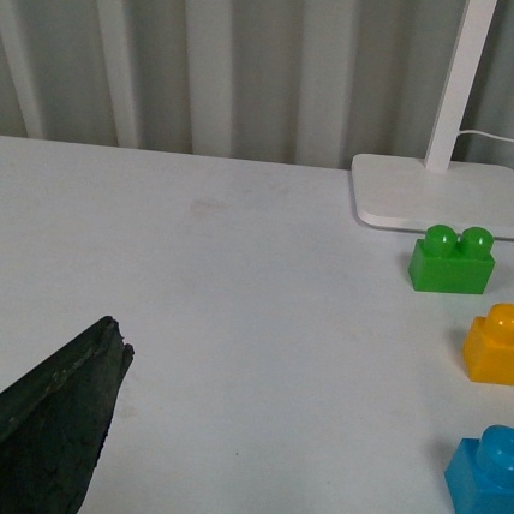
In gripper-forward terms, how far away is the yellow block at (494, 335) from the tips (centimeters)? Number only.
17.4
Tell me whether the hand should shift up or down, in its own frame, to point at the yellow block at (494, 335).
down
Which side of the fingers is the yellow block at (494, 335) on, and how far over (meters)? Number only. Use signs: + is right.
0.144
